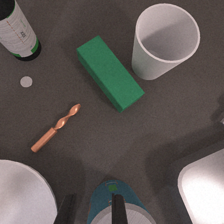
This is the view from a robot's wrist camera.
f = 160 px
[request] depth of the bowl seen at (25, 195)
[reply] roughly 24.7 centimetres
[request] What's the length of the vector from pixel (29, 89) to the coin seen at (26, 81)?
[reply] roughly 1.5 centimetres
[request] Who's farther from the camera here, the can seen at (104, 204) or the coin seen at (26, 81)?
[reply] the coin
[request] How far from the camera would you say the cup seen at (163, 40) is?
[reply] roughly 27.7 centimetres
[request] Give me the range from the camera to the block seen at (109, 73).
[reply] roughly 25.7 centimetres
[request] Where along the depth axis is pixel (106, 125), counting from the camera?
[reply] roughly 28.0 centimetres
